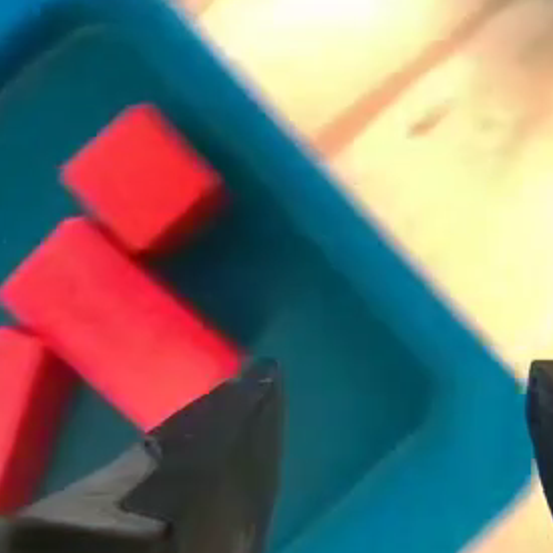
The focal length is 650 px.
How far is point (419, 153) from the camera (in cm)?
20.7
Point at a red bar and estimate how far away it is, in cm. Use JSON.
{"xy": [137, 175], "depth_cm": 17.2}
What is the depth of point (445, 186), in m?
0.207
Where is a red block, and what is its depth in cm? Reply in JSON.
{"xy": [79, 294], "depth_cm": 16.9}
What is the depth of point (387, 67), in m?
0.207
